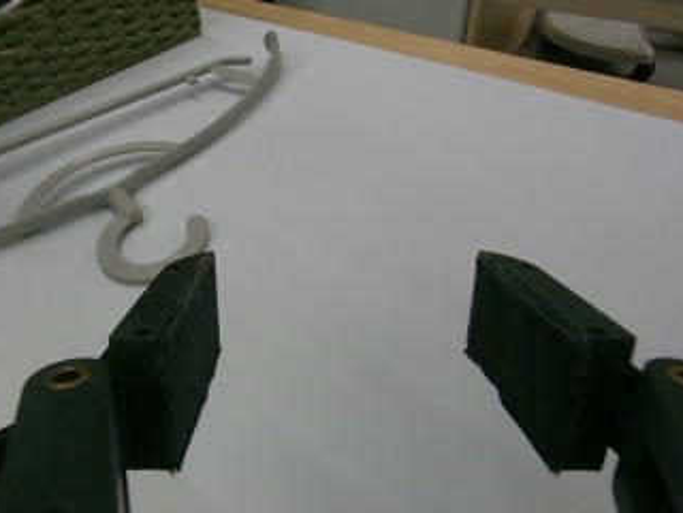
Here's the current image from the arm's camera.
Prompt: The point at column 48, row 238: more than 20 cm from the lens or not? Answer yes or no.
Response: Yes

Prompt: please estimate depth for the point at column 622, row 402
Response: Around 2.9 in

